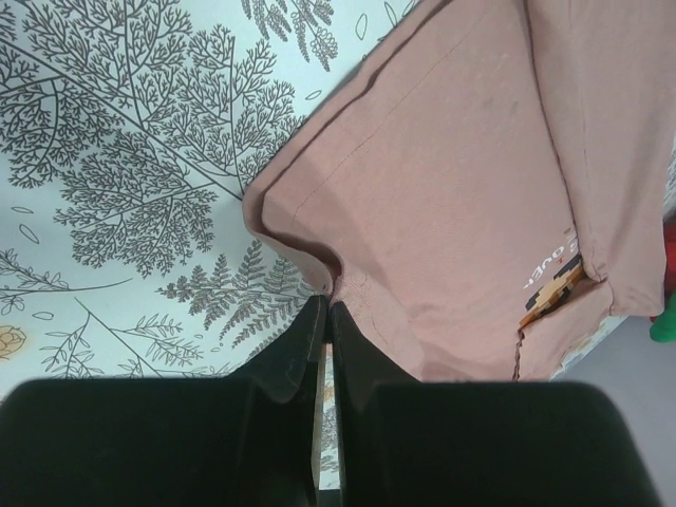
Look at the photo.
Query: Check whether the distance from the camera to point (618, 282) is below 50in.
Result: Yes.
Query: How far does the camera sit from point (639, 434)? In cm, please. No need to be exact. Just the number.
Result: 69
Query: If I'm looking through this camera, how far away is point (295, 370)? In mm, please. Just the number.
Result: 83
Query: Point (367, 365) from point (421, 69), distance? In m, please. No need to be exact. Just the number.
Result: 0.15
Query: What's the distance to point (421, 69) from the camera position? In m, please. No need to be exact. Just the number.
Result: 0.18
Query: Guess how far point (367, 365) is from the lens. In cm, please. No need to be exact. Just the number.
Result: 9
